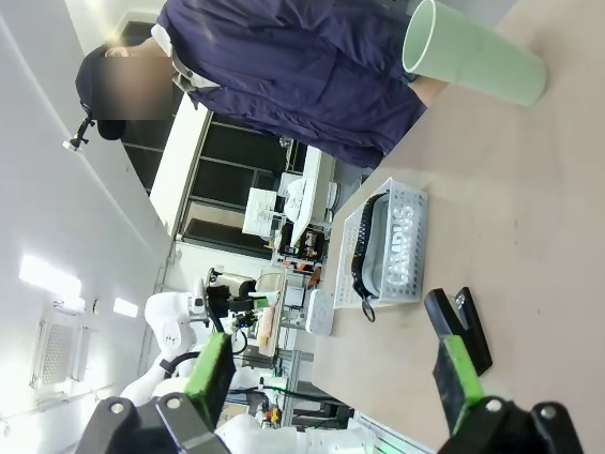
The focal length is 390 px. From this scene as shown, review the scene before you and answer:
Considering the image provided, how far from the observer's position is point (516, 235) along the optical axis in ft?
1.281

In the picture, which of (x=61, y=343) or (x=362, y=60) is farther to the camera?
(x=61, y=343)

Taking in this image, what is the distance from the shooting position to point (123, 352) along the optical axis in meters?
4.307

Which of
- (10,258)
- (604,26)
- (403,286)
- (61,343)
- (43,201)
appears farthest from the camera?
(61,343)

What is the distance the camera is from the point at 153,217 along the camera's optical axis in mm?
5229

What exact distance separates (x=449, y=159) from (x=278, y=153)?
242.80 inches

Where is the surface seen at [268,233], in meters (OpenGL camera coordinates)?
(-0.485, -0.099, -5.457)

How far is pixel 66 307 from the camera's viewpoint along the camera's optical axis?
2825 mm

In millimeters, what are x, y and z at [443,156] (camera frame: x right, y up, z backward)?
(235, 117, -609)

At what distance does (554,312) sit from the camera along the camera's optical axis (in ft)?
1.011

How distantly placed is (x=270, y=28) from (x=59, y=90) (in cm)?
239.7

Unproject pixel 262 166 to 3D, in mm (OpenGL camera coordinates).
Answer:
(-690, 1048, -6645)

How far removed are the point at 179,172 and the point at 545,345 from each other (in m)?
6.247

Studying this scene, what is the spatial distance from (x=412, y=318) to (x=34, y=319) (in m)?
2.785

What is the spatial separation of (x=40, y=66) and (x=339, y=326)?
2.458 m

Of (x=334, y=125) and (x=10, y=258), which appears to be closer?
(x=334, y=125)

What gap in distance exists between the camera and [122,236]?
161.65 inches

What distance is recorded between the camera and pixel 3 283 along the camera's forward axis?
1.931 meters

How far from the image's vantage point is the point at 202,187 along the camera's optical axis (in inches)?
258.33

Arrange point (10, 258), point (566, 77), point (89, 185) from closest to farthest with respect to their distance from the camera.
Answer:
point (566, 77), point (10, 258), point (89, 185)

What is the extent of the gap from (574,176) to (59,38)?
9.713 ft

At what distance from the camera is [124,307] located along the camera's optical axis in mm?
4313
